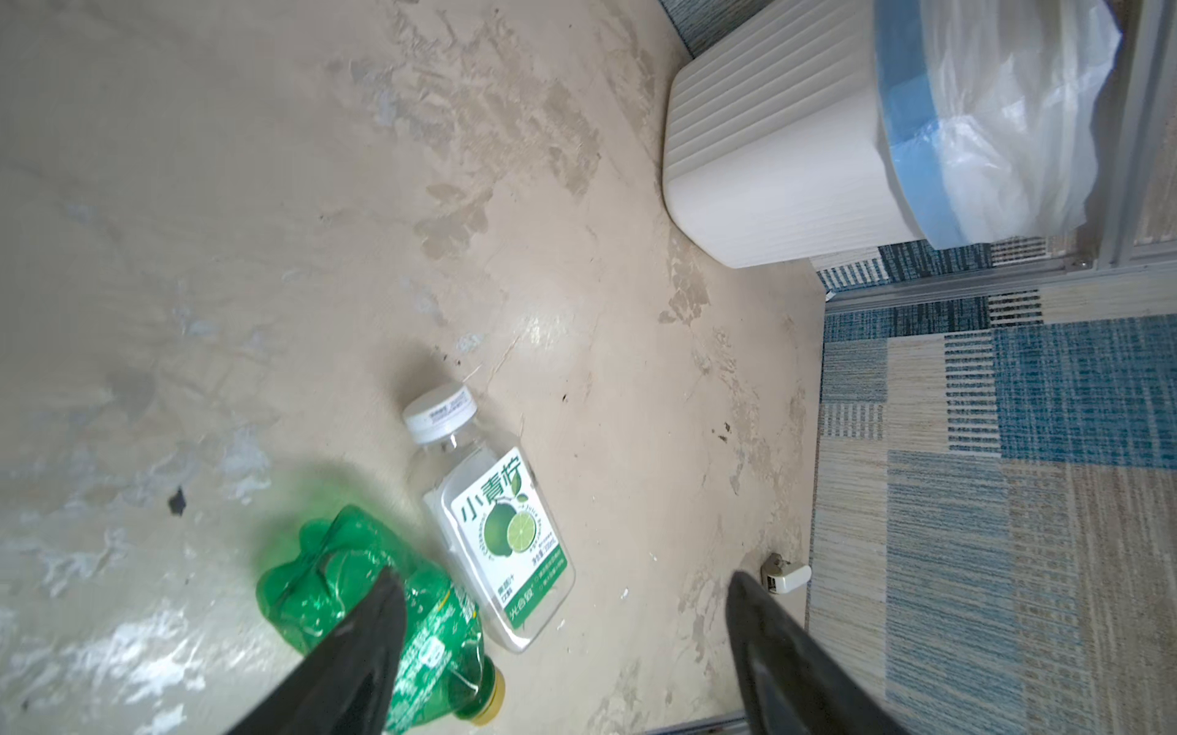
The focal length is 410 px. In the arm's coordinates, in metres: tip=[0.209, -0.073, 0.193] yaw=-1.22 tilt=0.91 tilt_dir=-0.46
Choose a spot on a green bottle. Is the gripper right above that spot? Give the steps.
Green bottle: pixel (447, 677)
Where the gripper would land: (332, 485)
Offset right in the image ≈ 0.054 m
Offset up in the image ≈ -0.099 m
Image right, in the arm's axes = (cos(yaw), sin(yaw)) = (cos(-1.22), sin(-1.22)) = (0.344, -0.939)
Image up, in the arm's axes = (-sin(yaw), cos(yaw)) = (0.939, 0.344)
Move = offset right × image right + offset up × image up = 0.054 × (0.344, -0.939) + (-0.099) × (0.939, 0.344) = (-0.074, -0.085) m
Goal = tip + move = (0.209, -0.073) + (-0.074, -0.085) = (0.135, -0.158) m
Length of the move = √((-0.074)² + (-0.085)²) = 0.113 m
Lined up (within 0.02 m)? 0.113 ≥ 0.02, so no
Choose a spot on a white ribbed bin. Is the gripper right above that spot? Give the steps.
White ribbed bin: pixel (778, 179)
Where the gripper would land: (332, 485)
Offset right in the image ≈ 0.310 m
Offset up in the image ≈ 0.227 m
Image right, in the arm's axes = (cos(yaw), sin(yaw)) = (cos(-1.22), sin(-1.22)) = (0.344, -0.939)
Image up, in the arm's axes = (-sin(yaw), cos(yaw)) = (0.939, 0.344)
Move = offset right × image right + offset up × image up = 0.310 × (0.344, -0.939) + 0.227 × (0.939, 0.344) = (0.320, -0.213) m
Goal = tip + move = (0.209, -0.073) + (0.320, -0.213) = (0.529, -0.286) m
Length of the move = √(0.320² + (-0.213)²) = 0.384 m
Lined up (within 0.02 m)? 0.384 ≥ 0.02, so no
